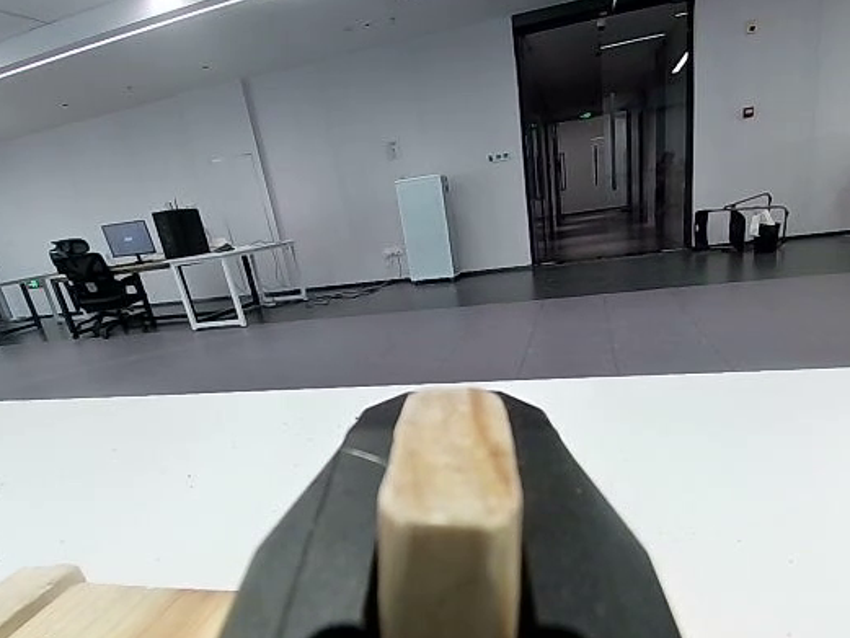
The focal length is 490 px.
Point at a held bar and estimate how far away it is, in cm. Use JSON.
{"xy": [449, 573], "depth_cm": 5.8}
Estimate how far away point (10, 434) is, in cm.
48.6
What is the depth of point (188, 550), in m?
0.268
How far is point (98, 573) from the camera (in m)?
0.258
